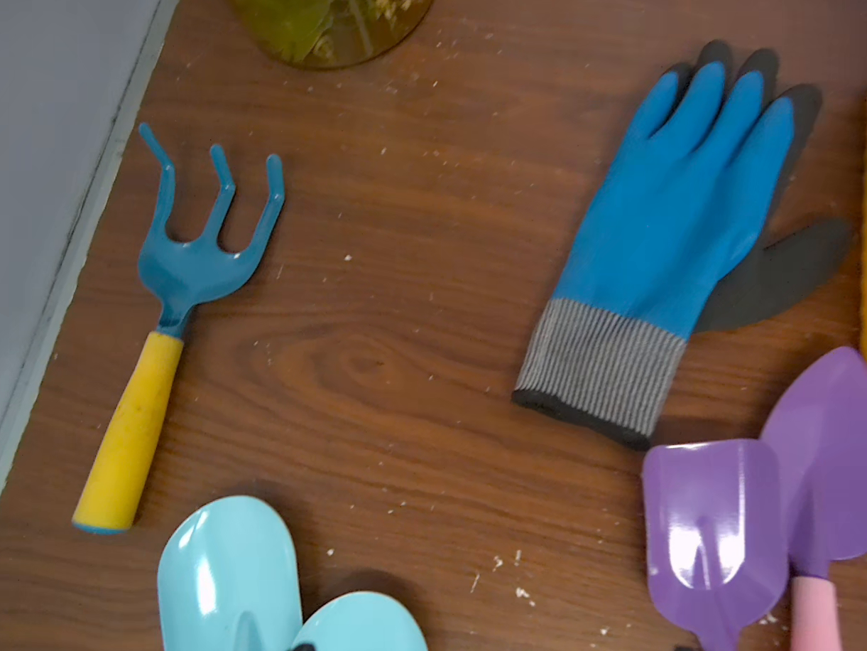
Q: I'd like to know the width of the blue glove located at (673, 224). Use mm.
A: The breadth of the blue glove located at (673, 224) is about 82 mm.
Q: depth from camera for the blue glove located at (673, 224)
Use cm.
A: The camera sees the blue glove located at (673, 224) at a depth of 27.1 cm.
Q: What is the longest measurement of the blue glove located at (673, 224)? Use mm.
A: Taking its longest dimension, the blue glove located at (673, 224) measures about 220 mm.
